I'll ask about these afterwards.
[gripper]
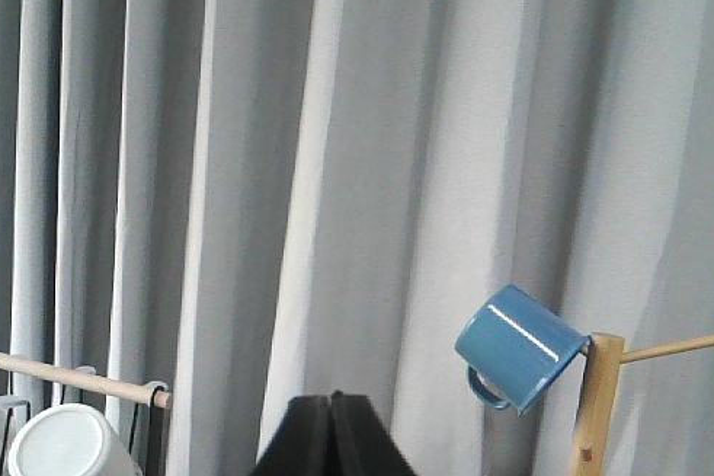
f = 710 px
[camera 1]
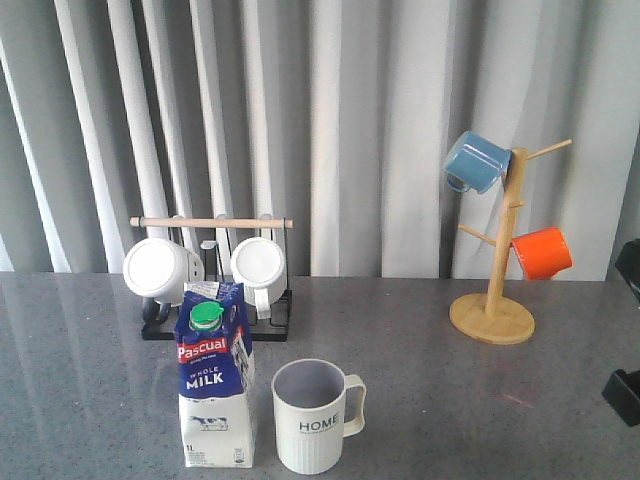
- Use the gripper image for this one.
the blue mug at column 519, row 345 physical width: 70 mm
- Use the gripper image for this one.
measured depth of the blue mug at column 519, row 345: 488 mm
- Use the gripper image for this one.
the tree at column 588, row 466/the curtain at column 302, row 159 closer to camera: the tree
